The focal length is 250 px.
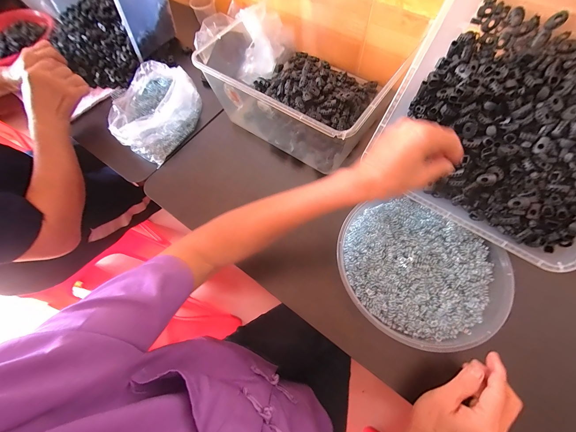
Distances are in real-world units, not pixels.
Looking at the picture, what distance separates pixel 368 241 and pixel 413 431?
0.229 meters

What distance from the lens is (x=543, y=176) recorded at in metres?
0.325

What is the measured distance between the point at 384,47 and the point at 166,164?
49.7 centimetres

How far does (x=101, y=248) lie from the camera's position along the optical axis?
718 millimetres

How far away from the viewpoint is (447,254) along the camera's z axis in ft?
1.240

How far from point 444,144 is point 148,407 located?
35.5 cm

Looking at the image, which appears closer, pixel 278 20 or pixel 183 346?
pixel 183 346

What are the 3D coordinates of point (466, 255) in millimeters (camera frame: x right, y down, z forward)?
(270, 60, 375)

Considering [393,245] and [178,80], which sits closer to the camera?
[393,245]

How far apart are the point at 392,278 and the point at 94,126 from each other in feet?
2.423

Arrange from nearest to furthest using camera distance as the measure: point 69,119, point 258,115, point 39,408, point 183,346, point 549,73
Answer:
point 39,408, point 183,346, point 549,73, point 258,115, point 69,119

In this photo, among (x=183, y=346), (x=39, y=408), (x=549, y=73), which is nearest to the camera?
(x=39, y=408)

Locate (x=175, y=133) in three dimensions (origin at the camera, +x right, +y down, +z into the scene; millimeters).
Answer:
(-231, -170, 508)

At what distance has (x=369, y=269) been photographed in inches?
14.49

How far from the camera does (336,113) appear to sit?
463 mm

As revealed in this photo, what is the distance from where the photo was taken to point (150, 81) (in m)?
0.572

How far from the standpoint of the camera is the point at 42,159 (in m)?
0.493

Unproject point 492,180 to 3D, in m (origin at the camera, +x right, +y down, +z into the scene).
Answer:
(0.285, -0.049, 0.344)

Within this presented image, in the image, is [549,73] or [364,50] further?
[364,50]

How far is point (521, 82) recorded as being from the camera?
1.107ft

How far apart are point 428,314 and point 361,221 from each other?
159mm

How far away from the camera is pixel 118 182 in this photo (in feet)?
2.545

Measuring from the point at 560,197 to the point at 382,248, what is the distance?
227 mm
